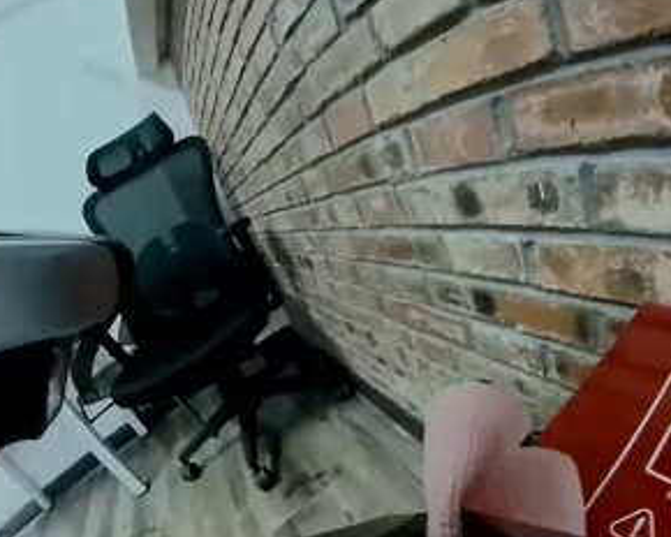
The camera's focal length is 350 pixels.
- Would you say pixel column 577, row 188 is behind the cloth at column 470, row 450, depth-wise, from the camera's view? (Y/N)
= Y
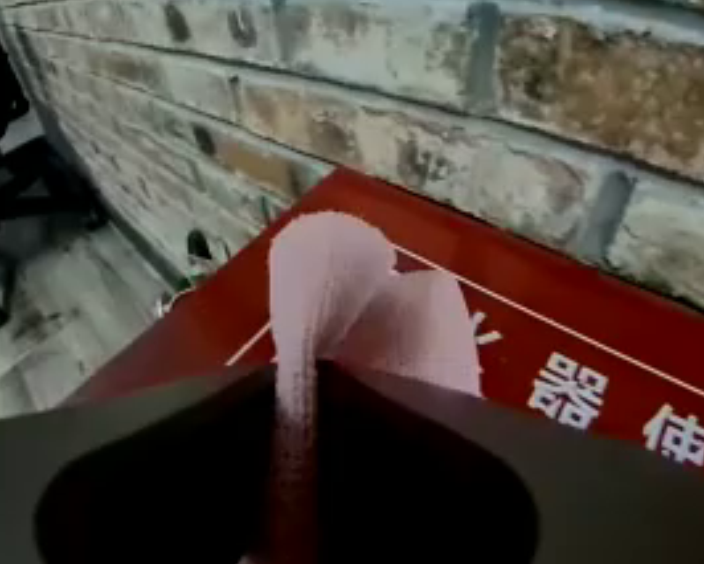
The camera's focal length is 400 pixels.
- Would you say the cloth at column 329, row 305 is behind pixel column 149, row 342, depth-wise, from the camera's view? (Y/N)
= N
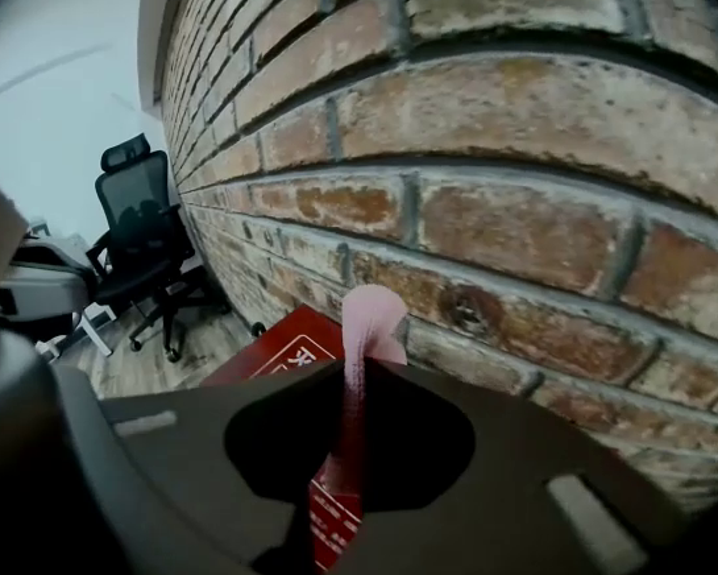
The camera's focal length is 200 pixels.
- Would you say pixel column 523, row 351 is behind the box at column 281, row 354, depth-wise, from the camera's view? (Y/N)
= N
